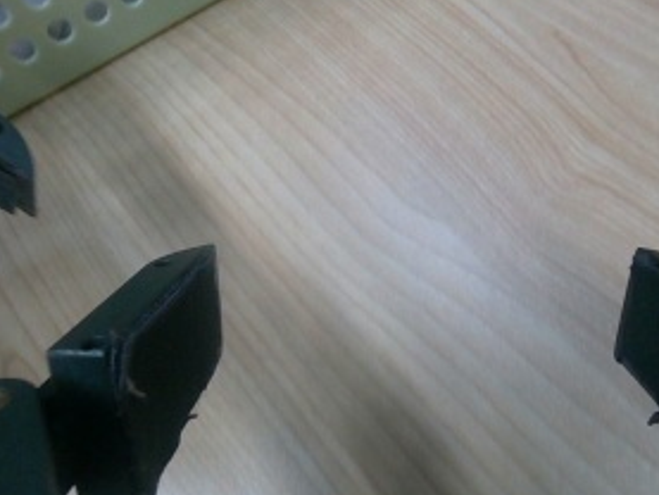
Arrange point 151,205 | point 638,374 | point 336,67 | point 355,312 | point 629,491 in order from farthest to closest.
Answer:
1. point 336,67
2. point 151,205
3. point 355,312
4. point 629,491
5. point 638,374

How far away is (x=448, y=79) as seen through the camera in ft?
0.648

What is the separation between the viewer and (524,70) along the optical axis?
0.195m

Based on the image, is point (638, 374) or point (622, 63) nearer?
point (638, 374)

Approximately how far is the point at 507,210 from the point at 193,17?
0.530 ft

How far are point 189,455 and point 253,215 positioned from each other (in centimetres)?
7.8

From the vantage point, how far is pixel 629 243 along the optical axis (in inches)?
6.14

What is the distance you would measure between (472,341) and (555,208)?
0.055 m

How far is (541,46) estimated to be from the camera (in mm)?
200

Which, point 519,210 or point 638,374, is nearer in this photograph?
point 638,374

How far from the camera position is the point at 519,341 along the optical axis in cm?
14.7

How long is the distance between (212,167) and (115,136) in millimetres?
44

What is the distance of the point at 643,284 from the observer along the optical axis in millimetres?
85

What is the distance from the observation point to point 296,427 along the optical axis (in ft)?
0.474

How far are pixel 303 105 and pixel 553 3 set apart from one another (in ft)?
0.376

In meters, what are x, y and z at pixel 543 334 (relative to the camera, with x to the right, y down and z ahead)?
(0.063, 0.025, 0.147)

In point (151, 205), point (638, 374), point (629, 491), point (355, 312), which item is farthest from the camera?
point (151, 205)

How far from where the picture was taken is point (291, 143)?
0.630 feet

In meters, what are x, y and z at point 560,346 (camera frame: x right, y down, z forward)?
(0.067, 0.029, 0.144)

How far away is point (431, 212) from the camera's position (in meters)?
0.171

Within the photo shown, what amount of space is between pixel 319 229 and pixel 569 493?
10.5 centimetres

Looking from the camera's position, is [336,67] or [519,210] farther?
[336,67]

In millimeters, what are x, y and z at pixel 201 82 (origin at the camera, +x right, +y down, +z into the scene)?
(-51, -67, 213)
